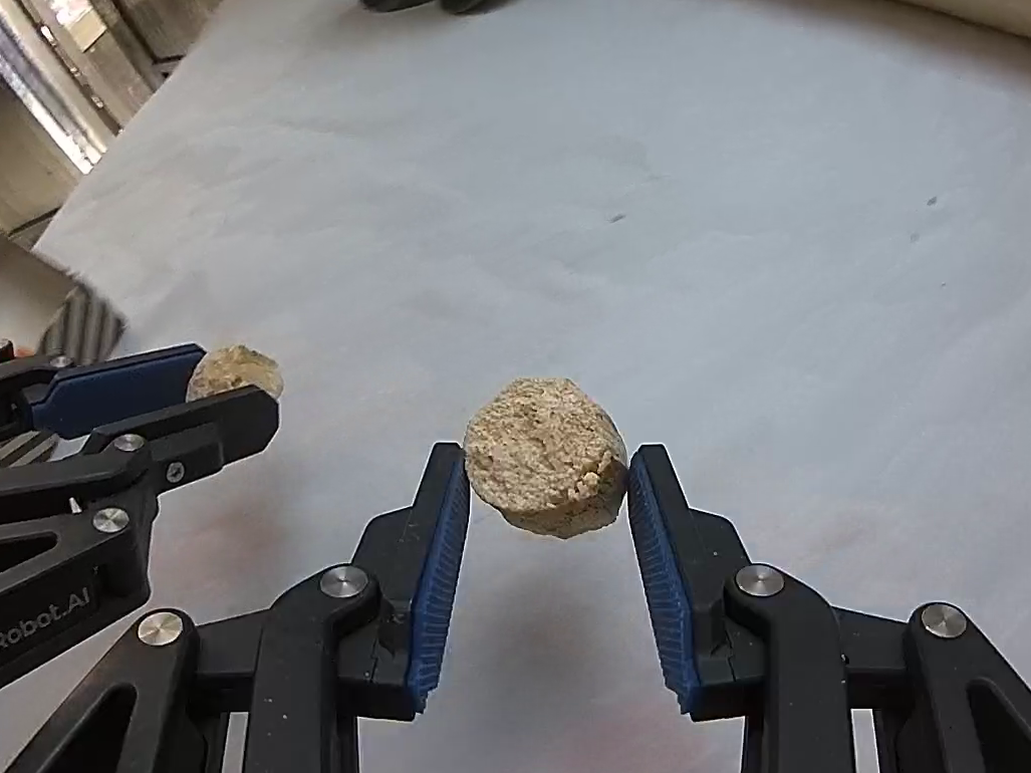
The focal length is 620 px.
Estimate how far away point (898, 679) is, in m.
0.060
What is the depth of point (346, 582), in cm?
7.6
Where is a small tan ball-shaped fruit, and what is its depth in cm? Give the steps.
Position in the image: (545, 457)
Edge pixels: (466, 458), (625, 458)
Size in pixels = 625 - 466 = 159 px
True size ≈ 3.1 cm
Depth = focal length × true size / size in pixels = 620 × 3.1 / 159 = 12.1 cm
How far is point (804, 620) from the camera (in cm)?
6.7
